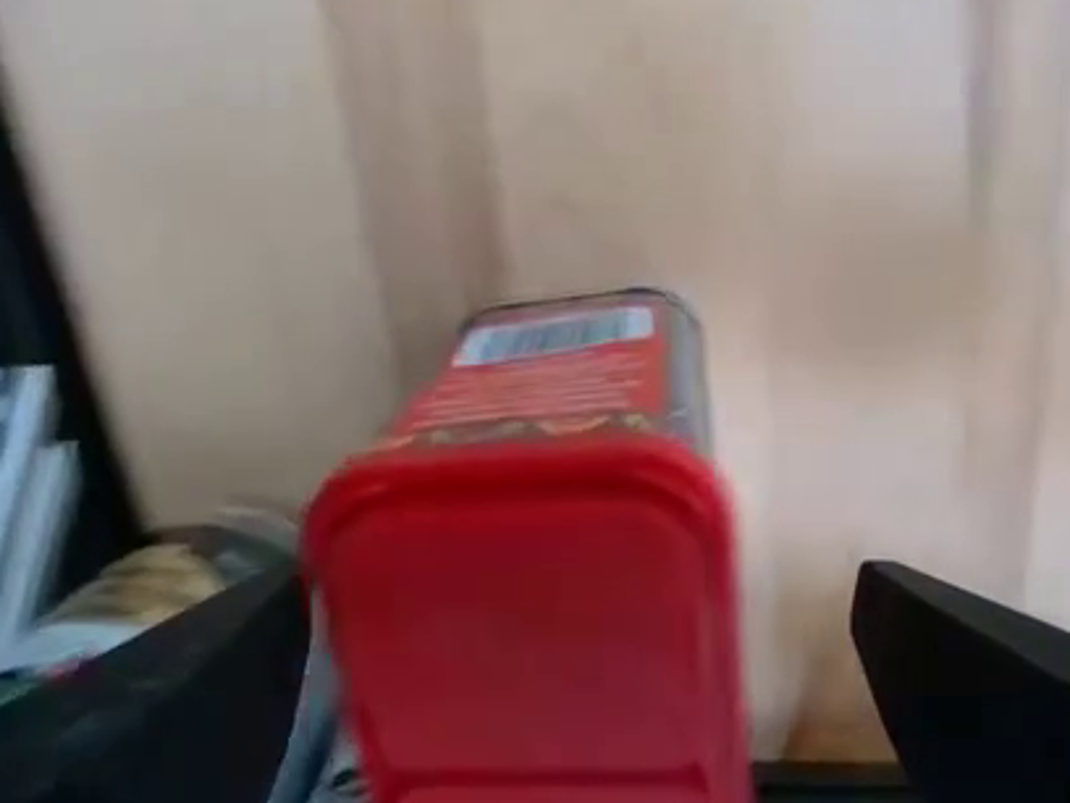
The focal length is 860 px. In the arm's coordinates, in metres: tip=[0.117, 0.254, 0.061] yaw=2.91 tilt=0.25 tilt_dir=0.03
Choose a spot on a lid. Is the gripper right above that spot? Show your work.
Lid: at (523, 562)
Going straight down, the gripper lands at: (602, 603)
Offset right in the picture ≈ -0.006 m
Offset up in the picture ≈ 0.014 m
Picture right, in the arm's axes = (cos(yaw), sin(yaw)) = (cos(2.91), sin(2.91)) = (-0.973, 0.230)
Picture up, in the arm's axes = (-sin(yaw), cos(yaw)) = (-0.230, -0.973)
Move = offset right · picture right + offset up · picture up = -0.006 · (-0.973, 0.230) + 0.014 · (-0.230, -0.973) = (0.003, -0.015) m
New position = tip + move = (0.117, 0.254) + (0.003, -0.015) = (0.120, 0.239) m
Distance to move = √(0.003² + (-0.015)²) = 0.015 m
Lined up (within 0.02 m)? 0.015 < 0.02, so yes
